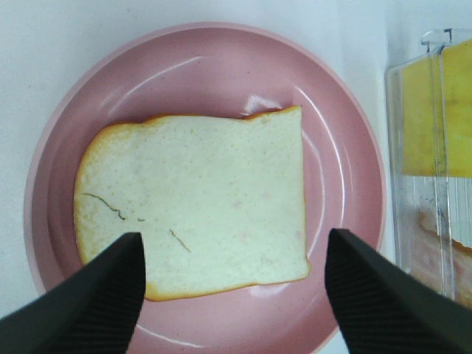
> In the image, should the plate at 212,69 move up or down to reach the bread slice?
down
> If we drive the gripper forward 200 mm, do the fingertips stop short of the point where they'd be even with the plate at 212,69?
no
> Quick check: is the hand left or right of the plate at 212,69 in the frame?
right
